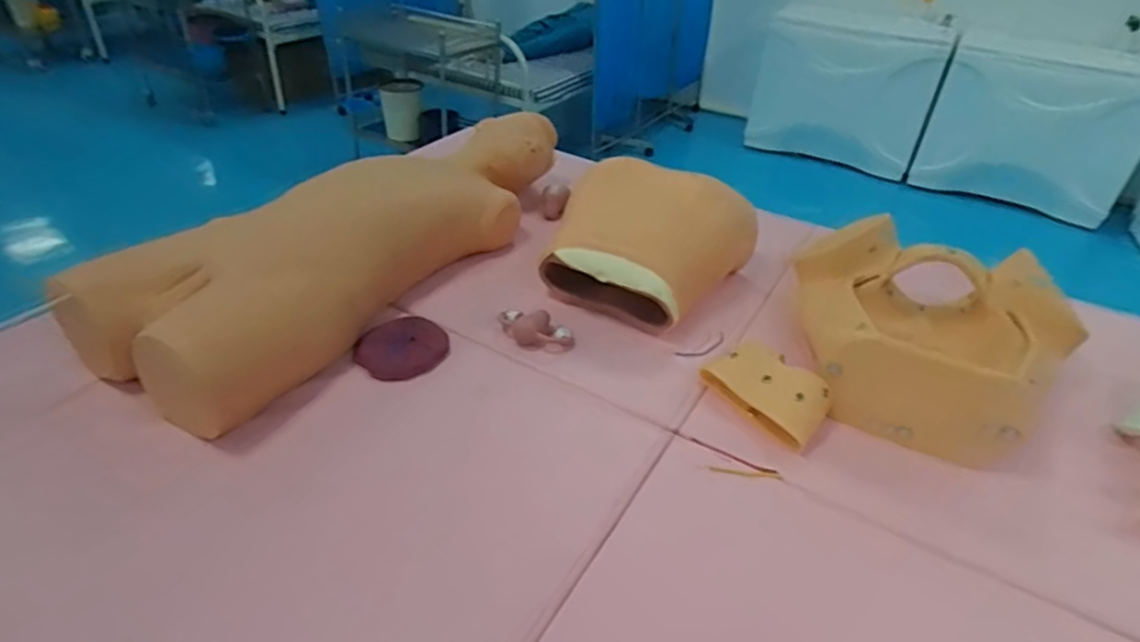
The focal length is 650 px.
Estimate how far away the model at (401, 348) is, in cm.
101.0
